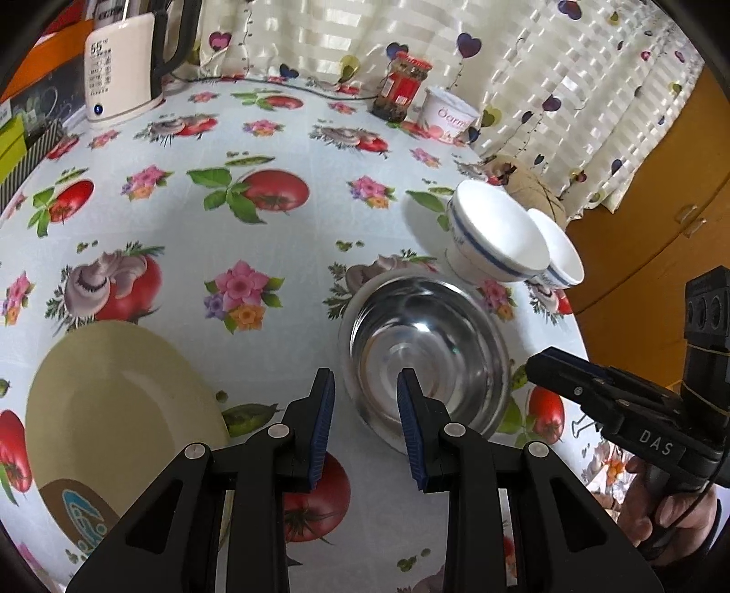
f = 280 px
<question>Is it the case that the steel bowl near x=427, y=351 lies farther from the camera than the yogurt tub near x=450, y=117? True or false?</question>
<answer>False</answer>
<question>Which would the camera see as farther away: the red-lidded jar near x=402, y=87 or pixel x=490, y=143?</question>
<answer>Pixel x=490, y=143</answer>
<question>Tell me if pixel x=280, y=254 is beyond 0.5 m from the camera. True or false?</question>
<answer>False</answer>
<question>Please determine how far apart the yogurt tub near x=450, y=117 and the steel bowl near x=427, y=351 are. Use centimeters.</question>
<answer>Approx. 44.2 cm</answer>
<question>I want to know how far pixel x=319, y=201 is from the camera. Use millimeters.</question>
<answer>Approx. 255 mm</answer>
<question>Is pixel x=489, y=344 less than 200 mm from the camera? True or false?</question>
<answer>True</answer>
